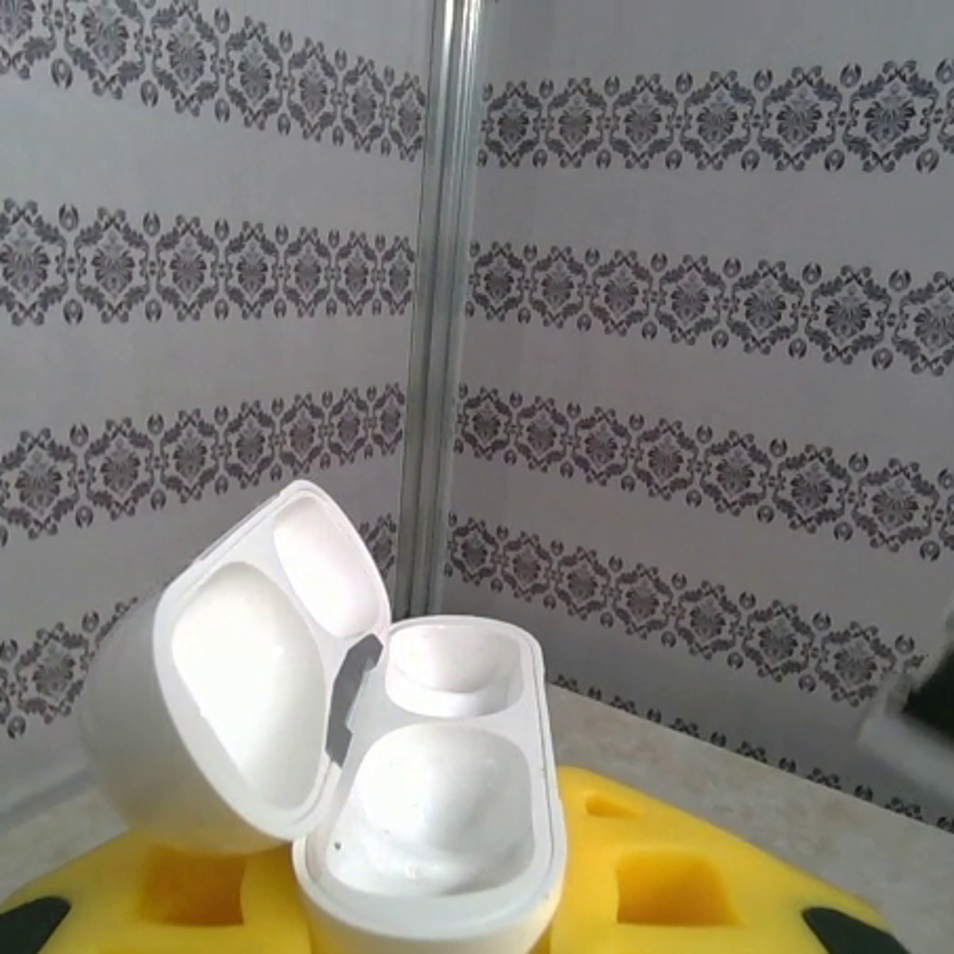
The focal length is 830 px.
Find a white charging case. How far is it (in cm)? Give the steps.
Location: (260, 714)
Endpoints: (169, 585), (547, 924)
Span in pixels = sqrt((547 - 169)^2 + (924 - 585)^2) = 508 px
Physical span: about 3.9 cm
Distance from the camera = focal length * physical span / span in pixels = 830 * 3.9 / 508 = 6.4 cm
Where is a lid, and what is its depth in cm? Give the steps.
Location: (264, 637)
Endpoints: (169, 586), (334, 784)
Span in pixels = sqrt((334 - 169)^2 + (784 - 586)^2) = 258 px
Physical span: about 2.2 cm
Distance from the camera = focal length * physical span / span in pixels = 830 * 2.2 / 258 = 7.1 cm
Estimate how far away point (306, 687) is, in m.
0.078
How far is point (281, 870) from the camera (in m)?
0.067
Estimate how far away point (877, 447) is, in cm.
61.3
